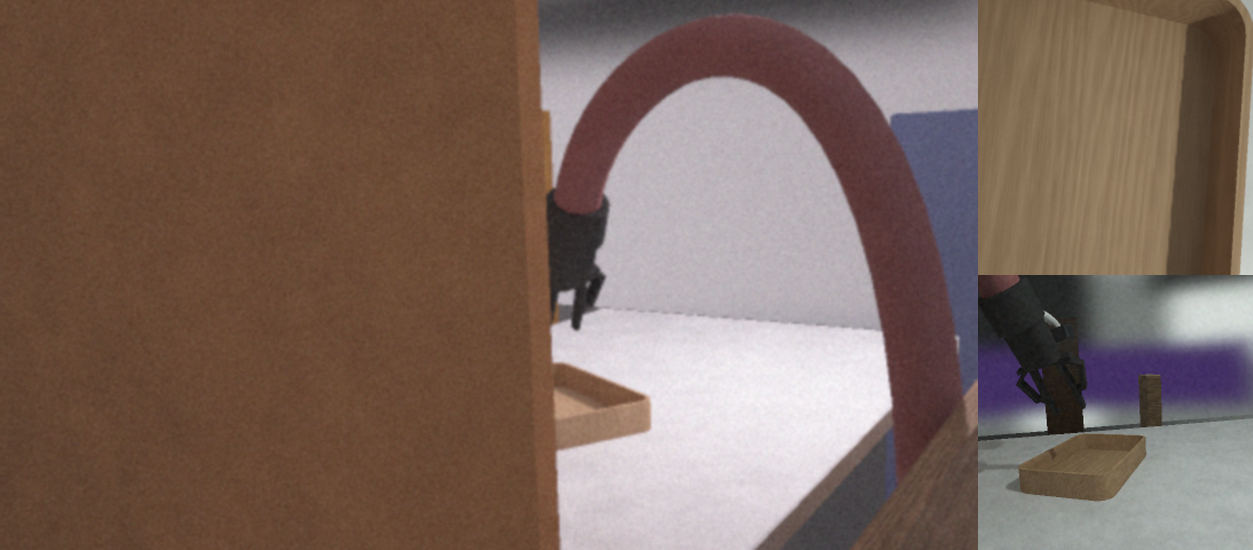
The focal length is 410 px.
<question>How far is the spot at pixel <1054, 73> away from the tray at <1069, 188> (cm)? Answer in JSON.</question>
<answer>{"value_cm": 6.5}</answer>
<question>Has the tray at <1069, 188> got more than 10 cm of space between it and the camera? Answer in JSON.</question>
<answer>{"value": true}</answer>
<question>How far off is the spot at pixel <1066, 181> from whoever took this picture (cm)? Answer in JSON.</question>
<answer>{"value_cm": 22.8}</answer>
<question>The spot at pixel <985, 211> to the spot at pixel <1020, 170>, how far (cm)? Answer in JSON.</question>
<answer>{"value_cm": 2.7}</answer>
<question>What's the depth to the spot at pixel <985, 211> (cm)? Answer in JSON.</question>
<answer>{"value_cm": 21.5}</answer>
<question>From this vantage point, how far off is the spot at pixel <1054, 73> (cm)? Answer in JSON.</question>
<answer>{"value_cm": 23.8}</answer>
